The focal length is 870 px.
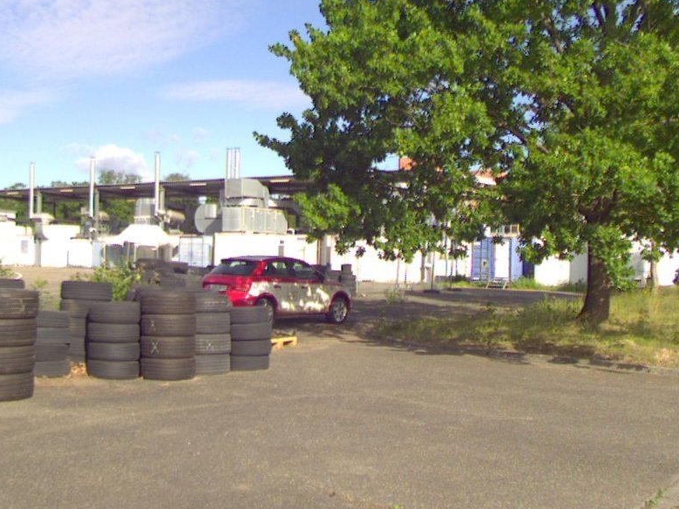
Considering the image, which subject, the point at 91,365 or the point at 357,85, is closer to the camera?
the point at 91,365

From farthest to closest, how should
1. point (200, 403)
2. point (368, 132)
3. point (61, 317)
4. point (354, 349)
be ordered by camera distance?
point (368, 132) → point (354, 349) → point (61, 317) → point (200, 403)

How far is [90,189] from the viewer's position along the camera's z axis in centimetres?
7121

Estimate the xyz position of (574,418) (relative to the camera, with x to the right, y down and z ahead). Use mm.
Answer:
(2172, 1484, 8421)

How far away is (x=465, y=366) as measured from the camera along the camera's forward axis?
39.8ft

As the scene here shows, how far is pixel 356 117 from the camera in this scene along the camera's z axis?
16.3 meters

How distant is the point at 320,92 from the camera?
1270 centimetres

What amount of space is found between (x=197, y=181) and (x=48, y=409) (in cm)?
5922

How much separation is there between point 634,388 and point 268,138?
777cm

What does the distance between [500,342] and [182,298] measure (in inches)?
256

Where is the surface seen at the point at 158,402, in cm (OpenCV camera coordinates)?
(-172, 135, 802)

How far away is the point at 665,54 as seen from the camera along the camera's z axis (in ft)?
43.0

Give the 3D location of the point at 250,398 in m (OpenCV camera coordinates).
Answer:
(-0.90, 1.39, 8.61)

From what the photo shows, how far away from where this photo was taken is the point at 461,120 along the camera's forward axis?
12.7 metres

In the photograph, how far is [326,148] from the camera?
608 inches

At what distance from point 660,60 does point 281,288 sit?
26.8ft

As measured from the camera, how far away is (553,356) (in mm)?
13988

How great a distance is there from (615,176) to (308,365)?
455 centimetres

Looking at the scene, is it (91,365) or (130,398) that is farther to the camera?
(91,365)

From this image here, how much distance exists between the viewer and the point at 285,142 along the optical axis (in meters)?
14.9

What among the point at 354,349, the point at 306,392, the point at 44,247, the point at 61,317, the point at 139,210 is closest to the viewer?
the point at 306,392

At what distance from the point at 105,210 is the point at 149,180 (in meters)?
7.55

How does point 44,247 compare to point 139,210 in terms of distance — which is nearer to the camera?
point 139,210
